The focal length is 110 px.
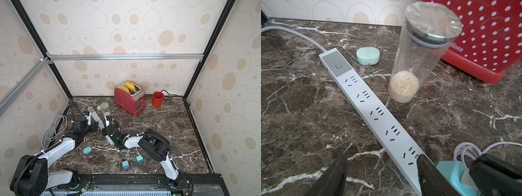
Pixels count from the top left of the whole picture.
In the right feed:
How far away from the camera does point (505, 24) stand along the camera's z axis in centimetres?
22.7

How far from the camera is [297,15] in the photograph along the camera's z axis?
340mm

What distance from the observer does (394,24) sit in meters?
0.421

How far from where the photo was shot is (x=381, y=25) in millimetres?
375

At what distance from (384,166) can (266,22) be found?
0.511 meters

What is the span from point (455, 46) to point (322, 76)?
13.18 inches

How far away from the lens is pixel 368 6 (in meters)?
0.367

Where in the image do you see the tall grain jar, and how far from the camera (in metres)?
[412, 67], 0.162 metres

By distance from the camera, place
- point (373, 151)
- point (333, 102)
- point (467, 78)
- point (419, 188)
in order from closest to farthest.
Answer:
point (419, 188)
point (373, 151)
point (333, 102)
point (467, 78)

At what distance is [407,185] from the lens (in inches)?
7.26

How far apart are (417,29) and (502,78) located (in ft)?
1.227

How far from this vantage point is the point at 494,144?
0.244 meters

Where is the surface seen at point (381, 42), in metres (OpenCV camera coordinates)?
(-0.031, -0.160, 0.335)

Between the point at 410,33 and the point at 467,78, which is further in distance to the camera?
the point at 467,78

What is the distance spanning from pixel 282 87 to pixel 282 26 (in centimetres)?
21.7

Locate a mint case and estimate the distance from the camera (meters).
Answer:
[368,56], 0.266 meters

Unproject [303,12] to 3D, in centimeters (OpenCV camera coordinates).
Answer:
(-29.5, -26.7, 33.8)

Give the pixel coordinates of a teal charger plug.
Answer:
(451, 171)

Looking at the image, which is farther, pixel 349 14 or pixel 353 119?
pixel 349 14

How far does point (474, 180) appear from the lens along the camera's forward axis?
0.097 metres

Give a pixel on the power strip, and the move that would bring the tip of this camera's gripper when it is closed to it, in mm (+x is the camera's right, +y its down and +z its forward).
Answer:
[372, 108], offset (-27, -32, 105)
